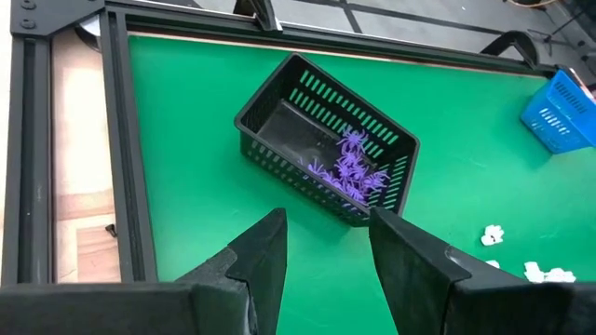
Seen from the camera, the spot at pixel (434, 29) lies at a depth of 251.5 centimeters.
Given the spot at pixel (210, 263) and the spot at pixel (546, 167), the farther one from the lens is the spot at pixel (546, 167).
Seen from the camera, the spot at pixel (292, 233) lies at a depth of 25.4 centimeters.
